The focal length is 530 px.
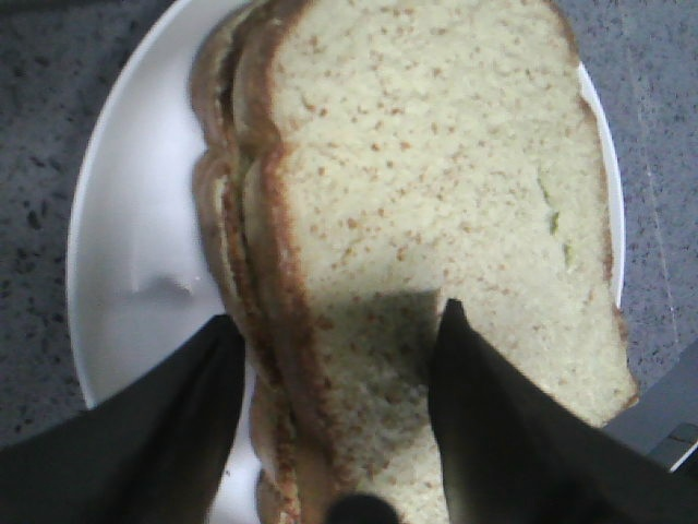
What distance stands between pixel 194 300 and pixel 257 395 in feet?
0.097

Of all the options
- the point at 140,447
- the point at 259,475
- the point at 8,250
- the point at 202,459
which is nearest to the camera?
the point at 140,447

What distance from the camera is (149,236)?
5.09 inches

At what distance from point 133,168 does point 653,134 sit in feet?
0.730

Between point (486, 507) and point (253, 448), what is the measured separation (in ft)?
0.243

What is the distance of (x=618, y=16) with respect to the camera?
226 mm

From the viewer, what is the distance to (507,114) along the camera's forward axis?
0.455 feet

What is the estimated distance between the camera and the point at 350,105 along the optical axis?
0.379ft

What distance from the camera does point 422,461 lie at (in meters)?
0.131

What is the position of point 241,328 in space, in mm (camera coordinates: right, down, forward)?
(-26, 22, 128)

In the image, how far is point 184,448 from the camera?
8.5 centimetres

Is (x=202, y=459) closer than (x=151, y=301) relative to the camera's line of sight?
Yes

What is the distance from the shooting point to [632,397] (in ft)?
0.567

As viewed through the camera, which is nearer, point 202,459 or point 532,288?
point 202,459

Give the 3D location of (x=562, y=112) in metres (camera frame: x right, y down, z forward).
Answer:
(0.059, -0.035, 0.149)

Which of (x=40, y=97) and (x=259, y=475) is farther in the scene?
(x=259, y=475)

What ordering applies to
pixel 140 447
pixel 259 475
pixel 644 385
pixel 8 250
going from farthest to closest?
pixel 644 385
pixel 259 475
pixel 8 250
pixel 140 447

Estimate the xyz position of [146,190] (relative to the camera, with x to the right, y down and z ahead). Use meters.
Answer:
(-0.048, -0.011, 0.128)

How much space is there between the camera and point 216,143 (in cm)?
12.5

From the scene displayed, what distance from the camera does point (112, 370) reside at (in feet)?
0.389

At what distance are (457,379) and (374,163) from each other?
0.049 m

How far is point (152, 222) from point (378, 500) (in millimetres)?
83

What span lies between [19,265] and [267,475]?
7.9 cm
